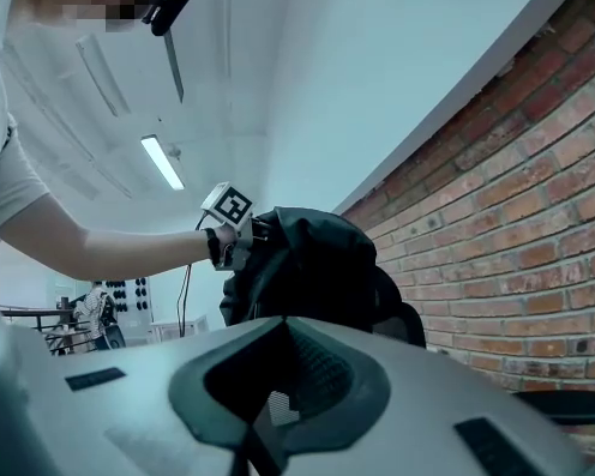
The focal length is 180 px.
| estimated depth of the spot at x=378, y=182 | 67.8 cm |
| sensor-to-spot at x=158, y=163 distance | 192.9 cm |
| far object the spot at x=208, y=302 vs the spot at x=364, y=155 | the spot at x=208, y=302 |
